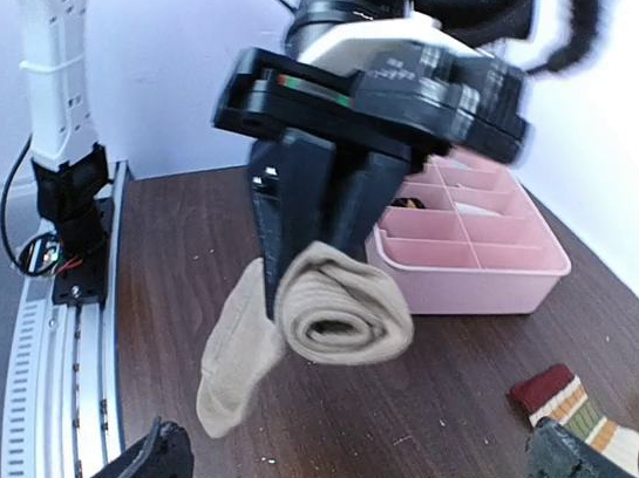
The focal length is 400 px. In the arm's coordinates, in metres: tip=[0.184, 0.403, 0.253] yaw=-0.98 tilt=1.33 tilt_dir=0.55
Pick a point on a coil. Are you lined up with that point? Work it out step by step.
Coil: pixel (344, 307)
Spot straight below the gripper: below the image
Offset right in the image ≈ -0.004 m
Offset up in the image ≈ 0.048 m
Image right, in the arm's axes = (cos(yaw), sin(yaw)) = (cos(-0.98), sin(-0.98)) = (0.557, -0.830)
Image up, in the arm's axes = (-sin(yaw), cos(yaw)) = (0.830, 0.557)
Move = offset right × image right + offset up × image up = -0.004 × (0.557, -0.830) + 0.048 × (0.830, 0.557) = (0.038, 0.030) m
New position = tip + move = (0.184, 0.403) + (0.038, 0.030) = (0.222, 0.433) m
Length of the move = √(0.038² + 0.030²) = 0.048 m
Lined up (within 0.02 m)? 0.048 ≥ 0.02, so no
